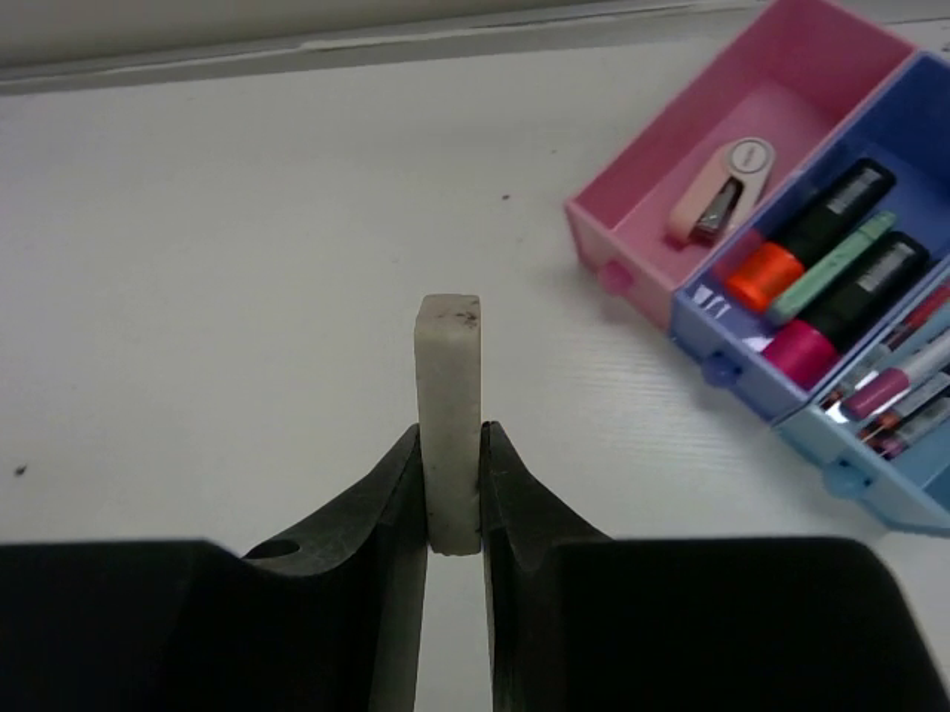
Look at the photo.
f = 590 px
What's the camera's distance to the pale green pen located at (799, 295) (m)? 0.299
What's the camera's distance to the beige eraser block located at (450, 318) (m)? 0.110
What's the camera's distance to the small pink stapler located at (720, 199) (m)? 0.329
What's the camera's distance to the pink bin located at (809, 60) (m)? 0.322
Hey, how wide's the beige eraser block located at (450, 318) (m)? 0.012
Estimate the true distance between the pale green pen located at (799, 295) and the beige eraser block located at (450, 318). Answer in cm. 25.6
